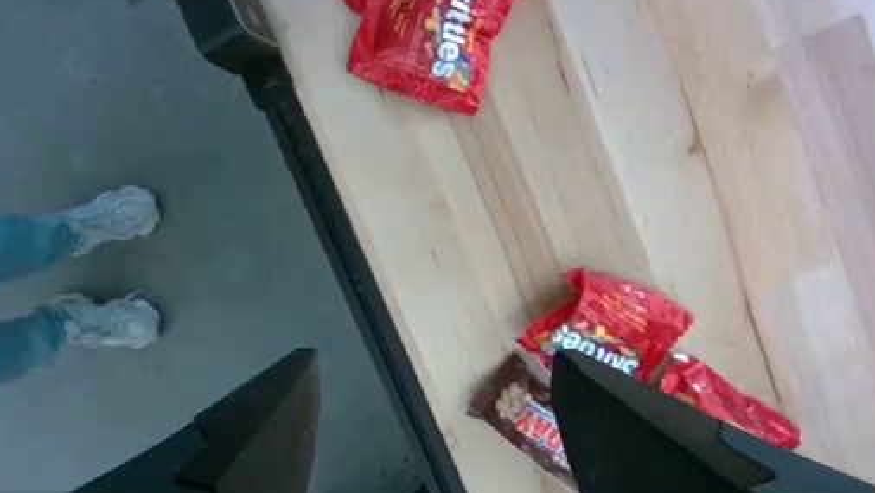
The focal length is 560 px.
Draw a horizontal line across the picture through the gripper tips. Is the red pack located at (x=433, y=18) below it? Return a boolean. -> false
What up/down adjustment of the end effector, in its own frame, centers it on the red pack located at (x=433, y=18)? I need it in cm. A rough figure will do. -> up by 8cm
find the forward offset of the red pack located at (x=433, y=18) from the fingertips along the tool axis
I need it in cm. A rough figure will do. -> 21cm
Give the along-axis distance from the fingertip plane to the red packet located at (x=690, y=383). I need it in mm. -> 167mm
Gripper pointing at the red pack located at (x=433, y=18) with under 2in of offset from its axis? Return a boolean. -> false
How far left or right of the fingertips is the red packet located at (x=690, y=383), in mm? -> right by 146mm
